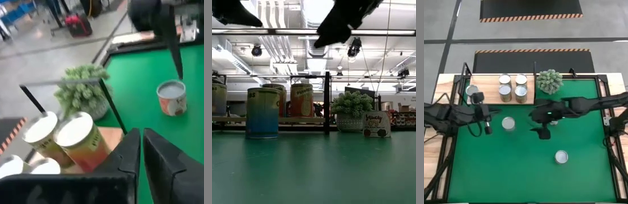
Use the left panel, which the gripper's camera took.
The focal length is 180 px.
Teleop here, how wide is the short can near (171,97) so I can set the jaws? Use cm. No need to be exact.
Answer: My estimate is 6 cm.
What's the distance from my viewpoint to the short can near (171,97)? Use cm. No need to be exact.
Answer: 40 cm.
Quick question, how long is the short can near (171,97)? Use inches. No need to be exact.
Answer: Looks like 3 in.
